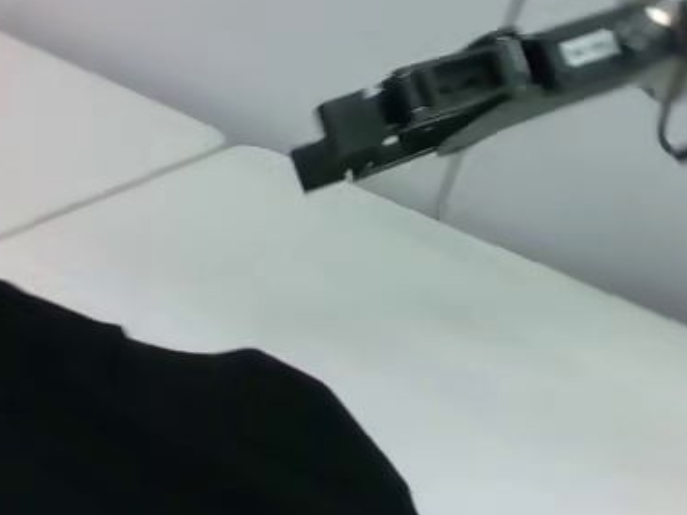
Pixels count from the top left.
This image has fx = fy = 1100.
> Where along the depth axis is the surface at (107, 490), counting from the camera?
Its depth is about 42 centimetres.
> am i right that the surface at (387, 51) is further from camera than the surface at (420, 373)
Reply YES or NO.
YES
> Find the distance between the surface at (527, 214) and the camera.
Estimated at 84 centimetres.
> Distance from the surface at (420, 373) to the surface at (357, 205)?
24 centimetres
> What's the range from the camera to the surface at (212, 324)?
Roughly 58 centimetres.
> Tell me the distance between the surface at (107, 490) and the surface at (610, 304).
It's about 47 centimetres.
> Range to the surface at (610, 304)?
About 79 centimetres from the camera.
